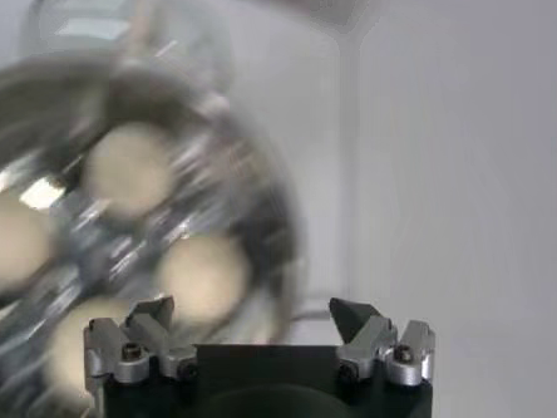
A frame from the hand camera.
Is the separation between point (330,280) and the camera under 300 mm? no
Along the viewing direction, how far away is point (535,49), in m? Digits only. 0.706
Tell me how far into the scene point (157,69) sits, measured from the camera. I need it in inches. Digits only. 14.2
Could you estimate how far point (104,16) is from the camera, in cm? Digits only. 57.7
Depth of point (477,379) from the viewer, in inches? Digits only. 25.6
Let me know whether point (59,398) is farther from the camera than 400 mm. no
